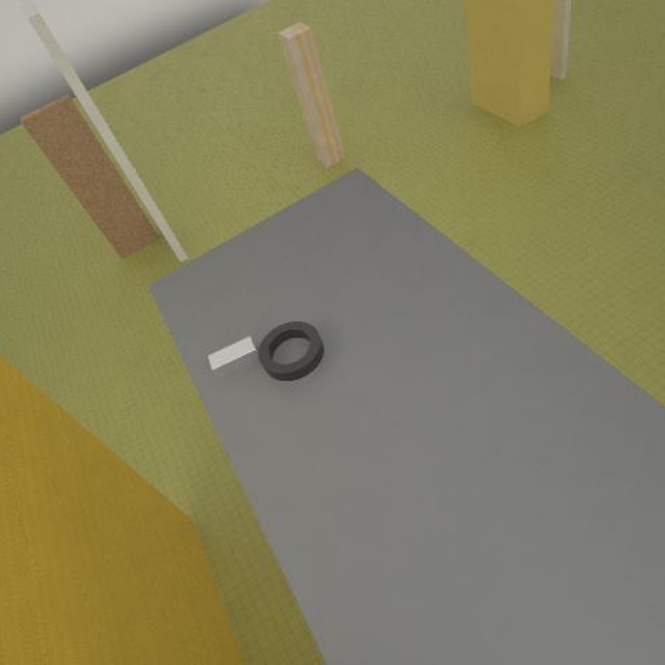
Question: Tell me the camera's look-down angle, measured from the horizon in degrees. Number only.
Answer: 48

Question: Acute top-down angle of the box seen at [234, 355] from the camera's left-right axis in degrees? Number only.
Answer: 21

